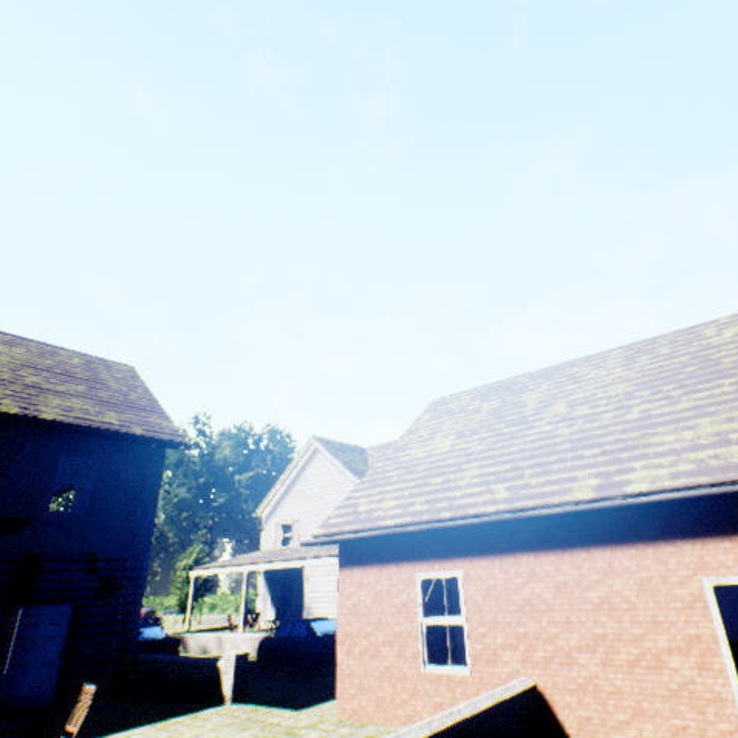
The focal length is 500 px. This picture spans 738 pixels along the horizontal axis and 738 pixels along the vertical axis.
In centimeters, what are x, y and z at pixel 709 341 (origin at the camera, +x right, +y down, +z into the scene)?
(793, -64, 1075)

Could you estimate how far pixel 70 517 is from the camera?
15.3 metres

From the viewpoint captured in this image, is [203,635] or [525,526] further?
[203,635]

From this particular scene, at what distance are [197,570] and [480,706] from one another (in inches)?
1109

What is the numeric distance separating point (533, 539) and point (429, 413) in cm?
752

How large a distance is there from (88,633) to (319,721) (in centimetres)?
838

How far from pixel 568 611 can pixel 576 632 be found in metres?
0.28

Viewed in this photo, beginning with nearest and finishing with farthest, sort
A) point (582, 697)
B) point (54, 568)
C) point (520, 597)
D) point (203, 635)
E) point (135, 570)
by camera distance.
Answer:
point (582, 697) → point (520, 597) → point (54, 568) → point (135, 570) → point (203, 635)

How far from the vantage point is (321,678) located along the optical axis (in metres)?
17.3

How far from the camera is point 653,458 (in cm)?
779

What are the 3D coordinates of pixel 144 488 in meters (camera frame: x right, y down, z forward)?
(-7.01, 3.74, 16.89)

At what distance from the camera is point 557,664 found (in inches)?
303

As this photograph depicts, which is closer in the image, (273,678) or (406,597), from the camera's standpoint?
(406,597)

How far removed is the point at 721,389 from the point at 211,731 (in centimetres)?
1140

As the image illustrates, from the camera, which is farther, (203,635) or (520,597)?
(203,635)

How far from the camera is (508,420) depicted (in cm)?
1220

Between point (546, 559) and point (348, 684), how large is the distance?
486cm

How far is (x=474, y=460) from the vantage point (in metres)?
11.0

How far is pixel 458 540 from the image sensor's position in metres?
9.37

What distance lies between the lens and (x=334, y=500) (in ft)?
106

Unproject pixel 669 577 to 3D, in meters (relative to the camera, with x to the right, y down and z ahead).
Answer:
(4.34, 2.99, 6.96)

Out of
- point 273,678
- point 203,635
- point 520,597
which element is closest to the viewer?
point 520,597

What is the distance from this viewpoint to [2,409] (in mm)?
14557
